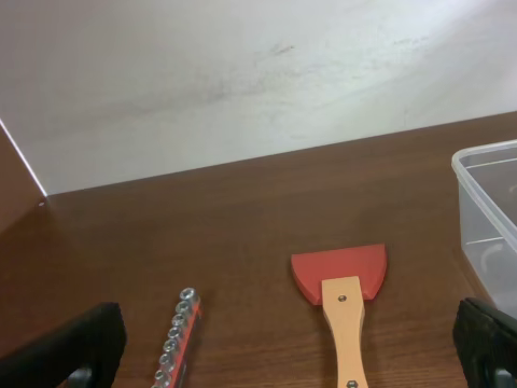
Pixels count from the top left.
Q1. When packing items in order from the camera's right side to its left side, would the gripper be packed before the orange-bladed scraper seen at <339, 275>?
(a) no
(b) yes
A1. a

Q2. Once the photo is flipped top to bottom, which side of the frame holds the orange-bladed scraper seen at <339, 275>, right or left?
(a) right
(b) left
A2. a

